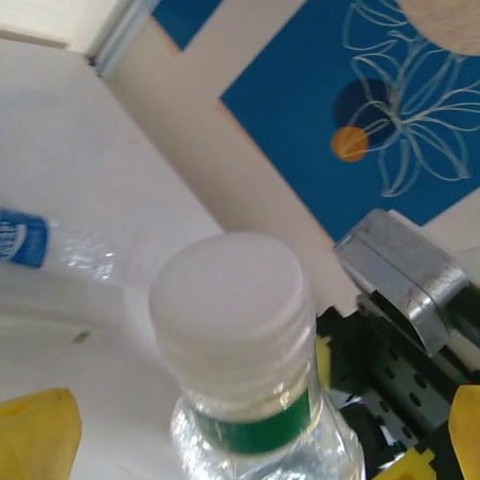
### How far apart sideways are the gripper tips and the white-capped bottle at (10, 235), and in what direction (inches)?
left: 9 inches

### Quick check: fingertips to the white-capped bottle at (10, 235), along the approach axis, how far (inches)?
around 11 inches

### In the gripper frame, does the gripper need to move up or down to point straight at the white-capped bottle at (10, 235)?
down

